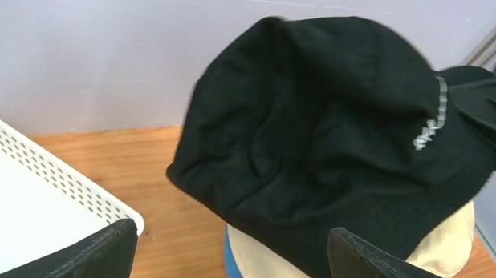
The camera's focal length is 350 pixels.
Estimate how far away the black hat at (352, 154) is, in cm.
25.3
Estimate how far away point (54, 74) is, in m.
0.45
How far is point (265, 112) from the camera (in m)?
0.25
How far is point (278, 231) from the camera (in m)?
0.26
